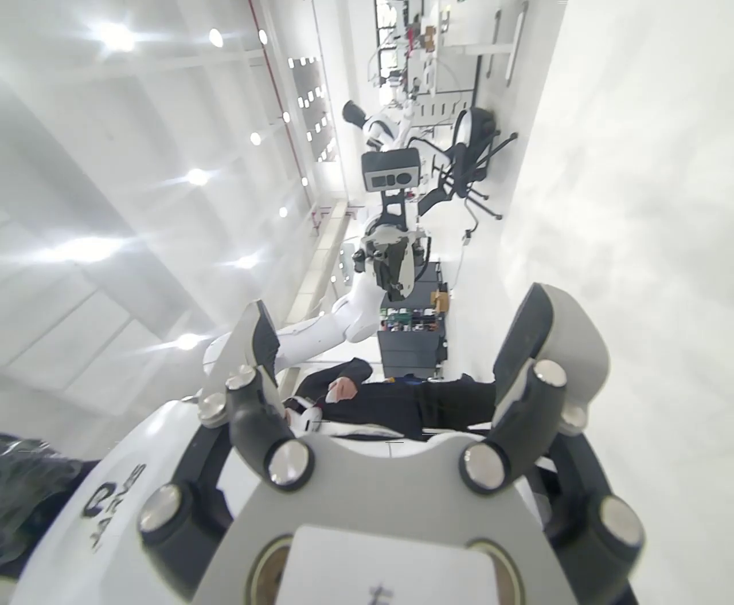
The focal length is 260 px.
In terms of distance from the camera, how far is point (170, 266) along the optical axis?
3.662 metres

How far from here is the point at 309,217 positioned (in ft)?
20.862

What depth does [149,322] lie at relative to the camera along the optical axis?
3608 mm

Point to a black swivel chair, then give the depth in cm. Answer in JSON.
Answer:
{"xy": [464, 154], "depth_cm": 228.9}

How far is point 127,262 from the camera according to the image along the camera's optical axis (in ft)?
10.799

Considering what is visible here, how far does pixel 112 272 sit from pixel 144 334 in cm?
92.7

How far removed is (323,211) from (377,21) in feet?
13.056

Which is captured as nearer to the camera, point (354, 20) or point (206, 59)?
point (206, 59)

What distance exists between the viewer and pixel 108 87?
3086 millimetres

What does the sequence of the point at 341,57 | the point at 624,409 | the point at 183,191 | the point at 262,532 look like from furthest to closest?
the point at 341,57 > the point at 183,191 > the point at 624,409 > the point at 262,532

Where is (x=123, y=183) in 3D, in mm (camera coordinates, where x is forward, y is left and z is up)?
(3215, 3341, 1260)

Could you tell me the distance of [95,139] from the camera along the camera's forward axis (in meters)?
2.986

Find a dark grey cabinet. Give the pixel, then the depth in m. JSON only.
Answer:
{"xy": [409, 346], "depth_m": 4.749}

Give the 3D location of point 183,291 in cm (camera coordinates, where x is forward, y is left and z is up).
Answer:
(385.4, 310.6, -13.1)

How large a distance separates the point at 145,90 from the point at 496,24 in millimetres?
4397

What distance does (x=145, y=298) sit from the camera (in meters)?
3.532

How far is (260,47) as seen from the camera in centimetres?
512.6

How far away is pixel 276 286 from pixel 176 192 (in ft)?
7.621

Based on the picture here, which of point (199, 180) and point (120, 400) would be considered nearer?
point (120, 400)
